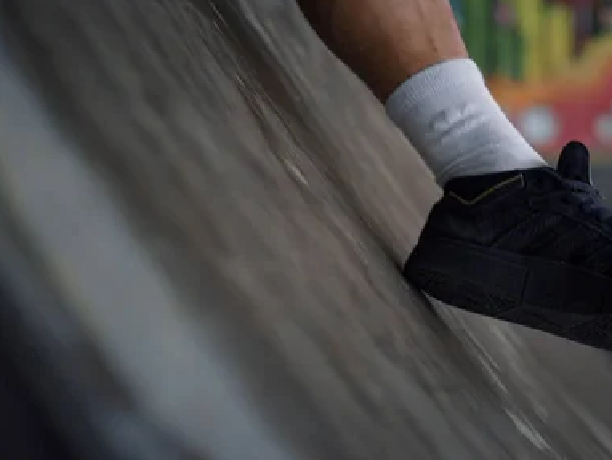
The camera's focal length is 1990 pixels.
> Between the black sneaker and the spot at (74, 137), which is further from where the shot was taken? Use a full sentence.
Of the spot at (74, 137) and the black sneaker, the more distant from the viewpoint is the black sneaker.
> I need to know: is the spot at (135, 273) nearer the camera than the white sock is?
yes
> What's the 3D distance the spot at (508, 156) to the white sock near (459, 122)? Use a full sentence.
The distance of the spot at (508, 156) from the white sock near (459, 122) is about 0.05 meters.
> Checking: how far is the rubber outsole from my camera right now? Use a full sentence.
In camera coordinates, the rubber outsole has a depth of 1.60 meters.
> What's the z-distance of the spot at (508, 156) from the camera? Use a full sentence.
From the look of it, the spot at (508, 156) is 1.68 meters from the camera.
